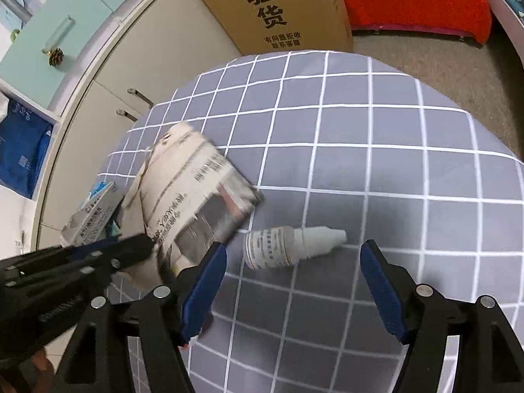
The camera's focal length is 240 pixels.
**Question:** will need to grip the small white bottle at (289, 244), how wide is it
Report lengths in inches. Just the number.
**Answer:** 0.8

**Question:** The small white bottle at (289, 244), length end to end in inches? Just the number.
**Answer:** 2.4

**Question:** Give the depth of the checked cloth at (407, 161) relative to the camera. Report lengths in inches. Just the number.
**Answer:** 5.5

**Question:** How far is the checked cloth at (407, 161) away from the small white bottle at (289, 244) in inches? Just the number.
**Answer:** 3.6

